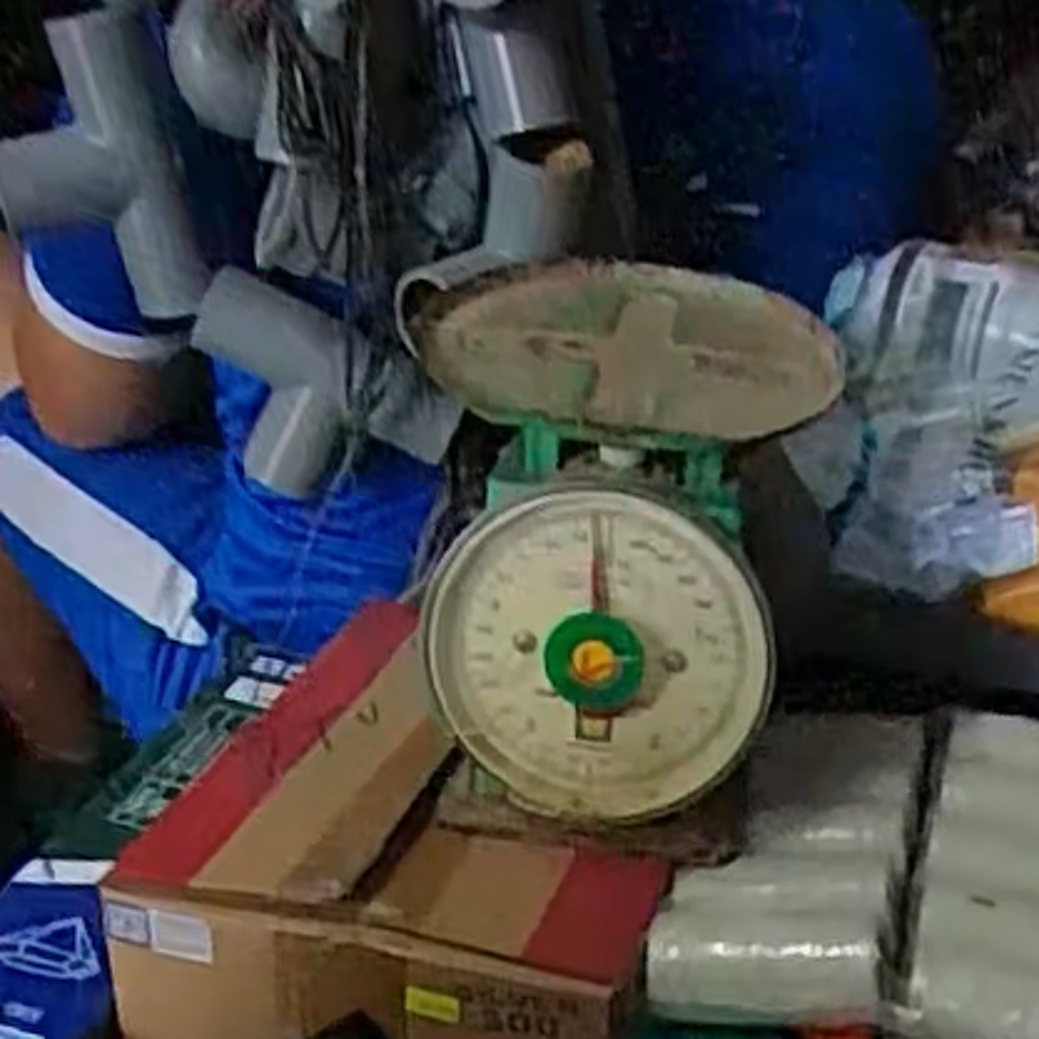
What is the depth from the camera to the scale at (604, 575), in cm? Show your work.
Opposite edges: (629, 261), (629, 825)
Real size across the view ≈ 23.5 cm
Size in pixels = 825 - 261 = 564 px
Focal length ≈ 1510 px
Depth = focal length * real size / size in pixels = 1510 * 23.5 / 564 = 62.9 cm
